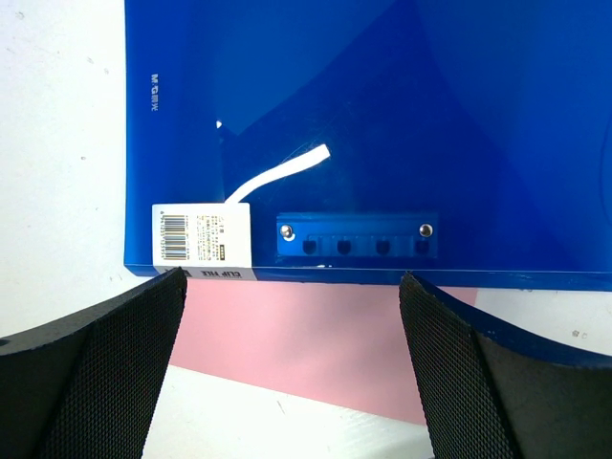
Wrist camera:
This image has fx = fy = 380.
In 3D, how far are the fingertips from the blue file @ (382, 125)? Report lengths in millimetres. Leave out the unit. 128
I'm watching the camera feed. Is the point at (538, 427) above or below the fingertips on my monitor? below
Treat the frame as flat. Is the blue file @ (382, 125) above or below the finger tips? above
